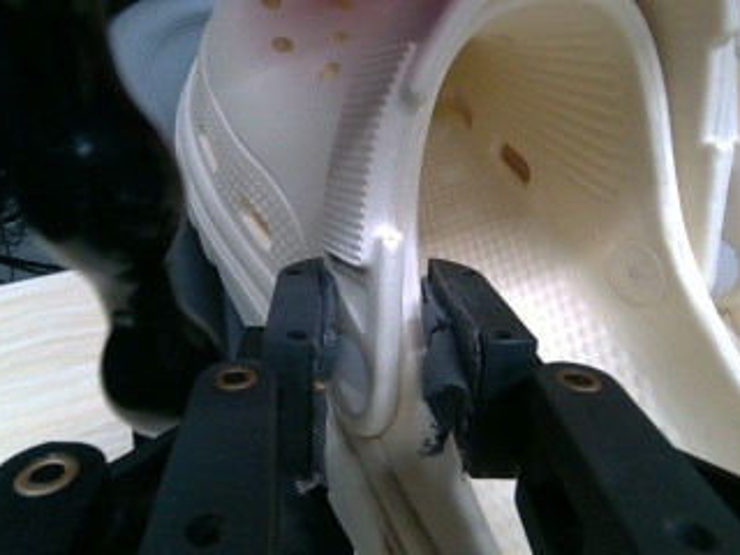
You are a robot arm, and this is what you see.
Behind pixel (389, 338), at a greater camera distance, sits pixel (1, 343), by 25.5 cm.
Pixel (294, 329) has a depth from the camera of 7.8 cm.
The camera is separated from pixel (410, 331) by 8.5 cm.
